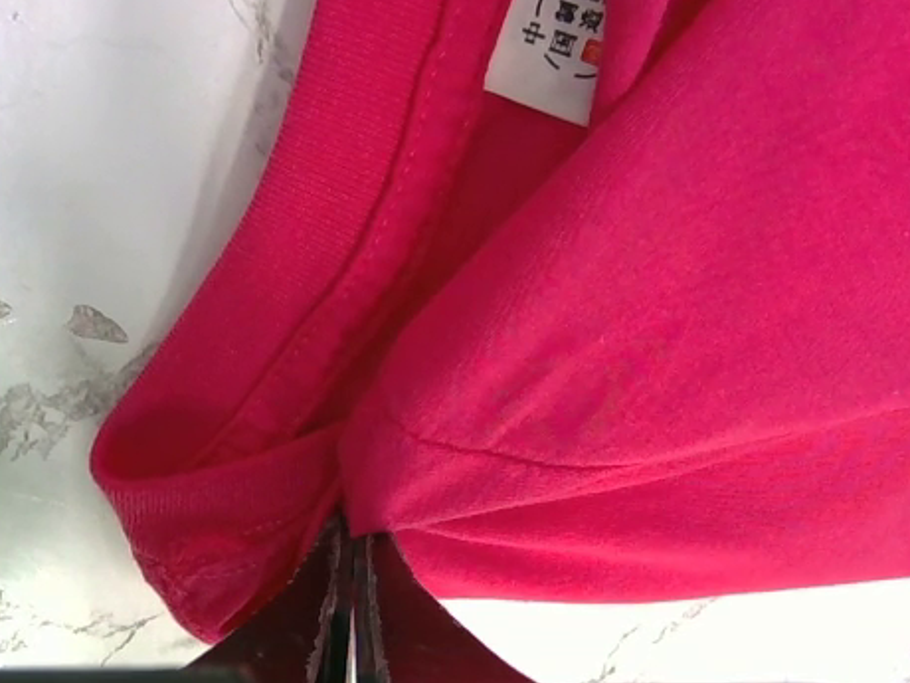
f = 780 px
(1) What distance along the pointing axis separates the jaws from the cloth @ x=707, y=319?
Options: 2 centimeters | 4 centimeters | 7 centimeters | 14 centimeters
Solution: 2 centimeters
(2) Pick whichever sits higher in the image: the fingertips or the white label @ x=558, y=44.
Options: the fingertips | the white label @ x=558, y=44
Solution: the white label @ x=558, y=44
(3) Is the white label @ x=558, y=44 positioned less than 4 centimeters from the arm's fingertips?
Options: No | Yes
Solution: No
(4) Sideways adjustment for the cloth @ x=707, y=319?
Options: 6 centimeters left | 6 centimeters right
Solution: 6 centimeters right
